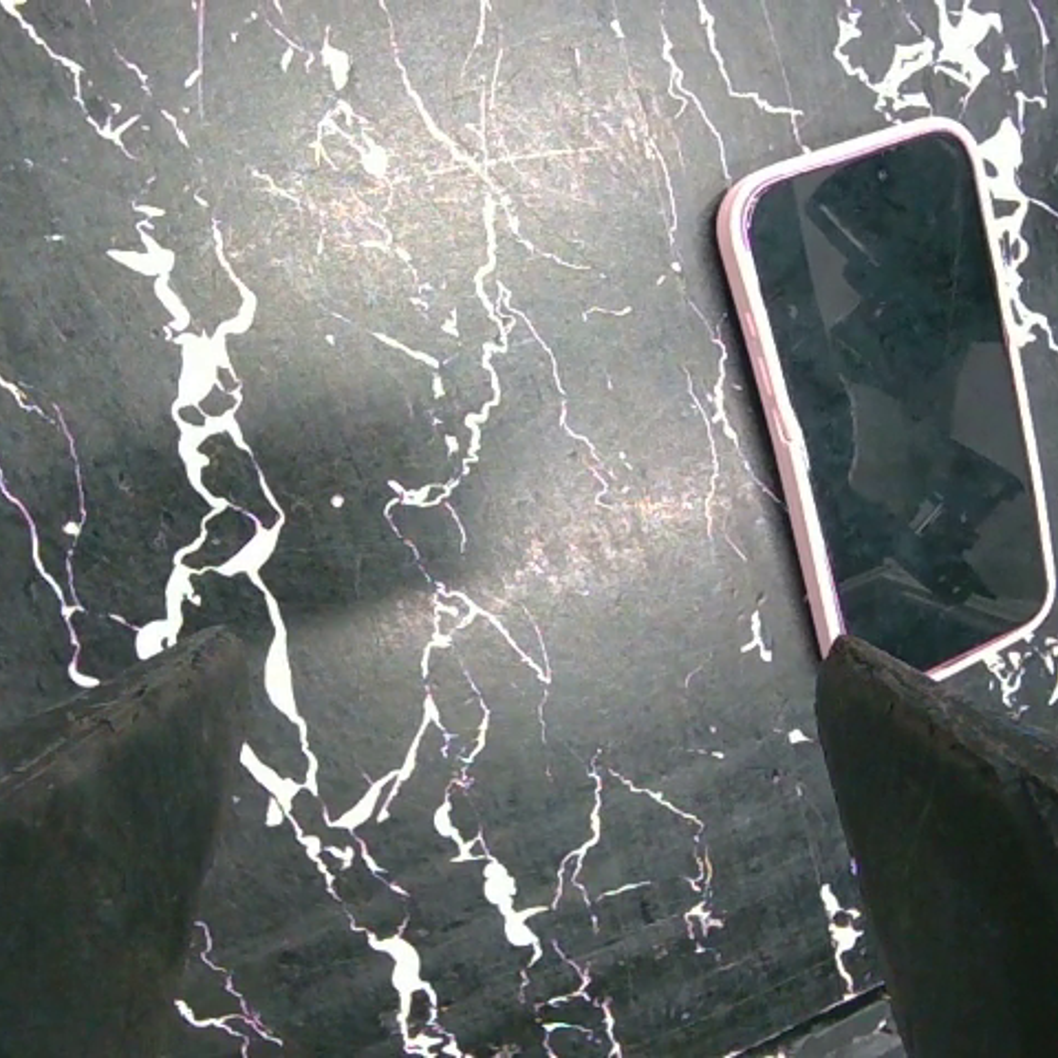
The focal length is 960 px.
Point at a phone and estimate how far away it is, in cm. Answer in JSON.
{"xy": [856, 230], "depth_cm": 24.6}
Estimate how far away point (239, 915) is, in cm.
24.9
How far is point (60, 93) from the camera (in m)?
0.205
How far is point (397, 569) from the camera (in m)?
0.244
